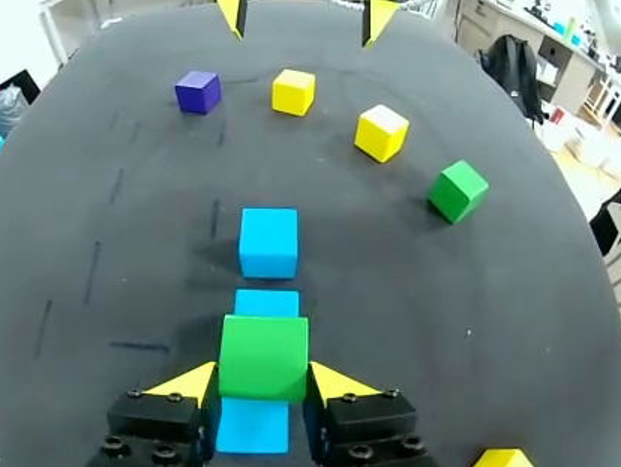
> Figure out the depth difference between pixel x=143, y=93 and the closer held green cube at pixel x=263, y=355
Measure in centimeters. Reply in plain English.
Close to 19.1 centimeters.
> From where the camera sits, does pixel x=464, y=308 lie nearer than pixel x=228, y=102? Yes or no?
yes
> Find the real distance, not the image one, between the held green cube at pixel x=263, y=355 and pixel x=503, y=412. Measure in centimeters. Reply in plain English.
About 16.4 centimeters.
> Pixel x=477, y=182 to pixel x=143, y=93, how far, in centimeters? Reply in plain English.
My estimate is 33.5 centimeters.
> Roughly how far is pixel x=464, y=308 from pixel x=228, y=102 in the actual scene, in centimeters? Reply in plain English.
Around 26.5 centimeters.
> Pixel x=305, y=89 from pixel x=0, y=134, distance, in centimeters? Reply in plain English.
Approximately 195.5 centimeters.
